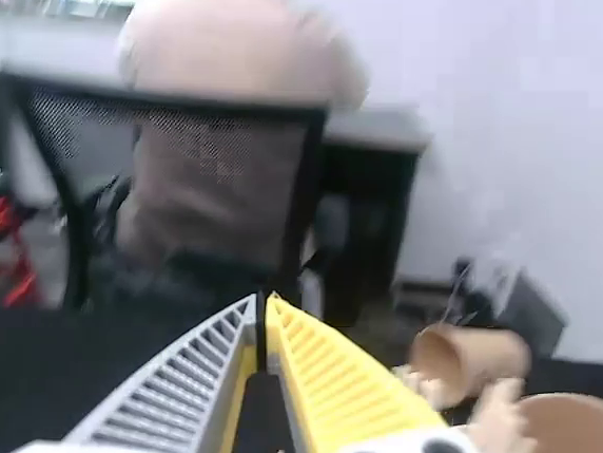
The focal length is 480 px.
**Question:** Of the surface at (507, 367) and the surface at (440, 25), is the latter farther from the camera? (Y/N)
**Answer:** Y.

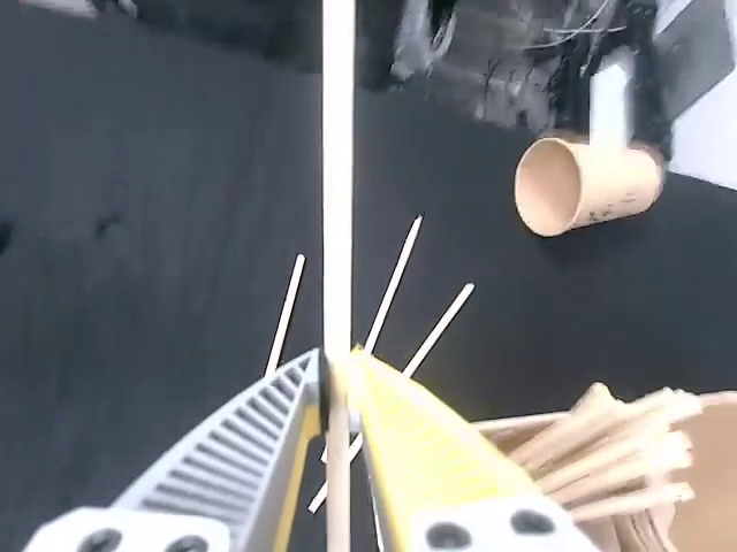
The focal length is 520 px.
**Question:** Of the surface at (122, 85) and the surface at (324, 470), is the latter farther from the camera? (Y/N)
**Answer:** N.

